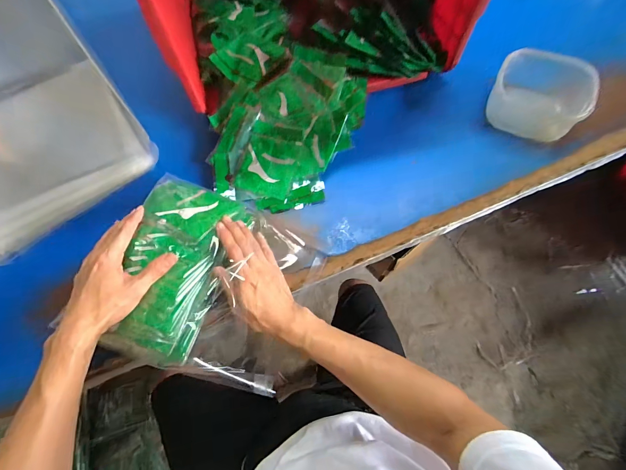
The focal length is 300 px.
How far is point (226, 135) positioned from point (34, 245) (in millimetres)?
391

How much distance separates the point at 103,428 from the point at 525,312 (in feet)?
5.139

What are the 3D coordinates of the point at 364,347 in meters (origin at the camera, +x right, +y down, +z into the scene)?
(0.068, 0.148, 0.399)

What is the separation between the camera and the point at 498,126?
645 millimetres

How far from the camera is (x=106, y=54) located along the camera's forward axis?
3.219 feet

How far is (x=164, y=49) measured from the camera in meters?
0.478

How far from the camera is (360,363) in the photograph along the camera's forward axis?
0.383 metres

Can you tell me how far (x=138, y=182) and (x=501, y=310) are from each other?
1.290m

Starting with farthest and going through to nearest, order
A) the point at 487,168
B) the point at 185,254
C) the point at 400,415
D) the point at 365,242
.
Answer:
the point at 487,168 > the point at 365,242 > the point at 185,254 > the point at 400,415

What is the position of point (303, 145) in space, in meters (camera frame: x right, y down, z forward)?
(-0.018, -0.160, 0.547)

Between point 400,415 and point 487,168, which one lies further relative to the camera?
point 487,168

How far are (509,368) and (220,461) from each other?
1015 millimetres

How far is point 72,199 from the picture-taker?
56.3 centimetres

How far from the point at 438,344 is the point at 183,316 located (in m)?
1.004

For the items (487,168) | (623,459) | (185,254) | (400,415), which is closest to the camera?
(400,415)

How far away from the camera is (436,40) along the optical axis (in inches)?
24.52

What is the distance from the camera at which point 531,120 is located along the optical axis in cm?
62.2

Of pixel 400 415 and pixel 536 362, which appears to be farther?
pixel 536 362

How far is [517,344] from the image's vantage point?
44.60 inches

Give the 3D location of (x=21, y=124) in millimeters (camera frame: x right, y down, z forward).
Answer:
(-635, -240, 664)

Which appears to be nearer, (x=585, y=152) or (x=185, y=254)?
(x=185, y=254)

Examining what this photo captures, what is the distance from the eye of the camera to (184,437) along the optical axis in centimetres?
58.7

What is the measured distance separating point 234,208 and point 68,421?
12.62 inches
